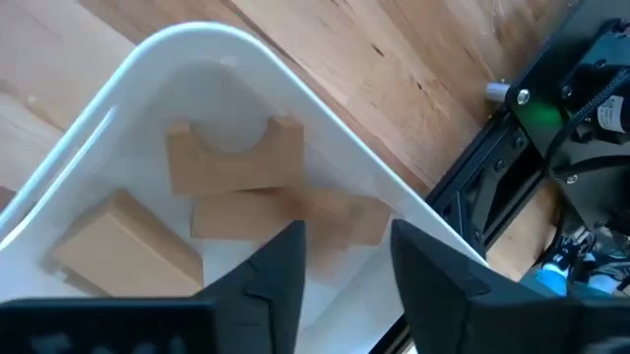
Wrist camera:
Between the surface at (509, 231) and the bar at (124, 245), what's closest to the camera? The bar at (124, 245), it seems.
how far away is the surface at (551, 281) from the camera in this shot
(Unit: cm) 34.1 centimetres.
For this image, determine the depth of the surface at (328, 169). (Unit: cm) About 19.7 centimetres.
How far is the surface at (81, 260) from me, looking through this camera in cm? I'd estimate 13.7 centimetres.
